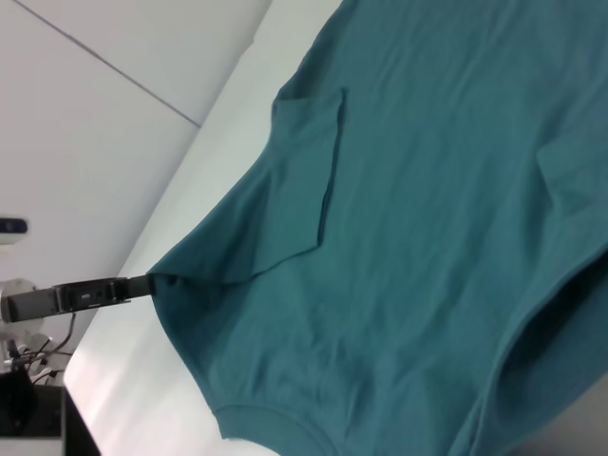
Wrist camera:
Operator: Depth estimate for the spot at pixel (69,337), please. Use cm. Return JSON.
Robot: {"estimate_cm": 88.5}
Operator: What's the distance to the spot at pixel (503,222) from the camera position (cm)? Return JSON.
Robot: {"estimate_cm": 31.7}
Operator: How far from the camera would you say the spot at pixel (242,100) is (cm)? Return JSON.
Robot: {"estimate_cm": 83.0}
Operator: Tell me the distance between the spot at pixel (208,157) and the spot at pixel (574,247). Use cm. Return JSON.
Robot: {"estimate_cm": 62.4}
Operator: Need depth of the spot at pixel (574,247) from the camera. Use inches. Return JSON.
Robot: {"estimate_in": 10.8}
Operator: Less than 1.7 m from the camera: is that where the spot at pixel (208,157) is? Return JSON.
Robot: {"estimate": true}
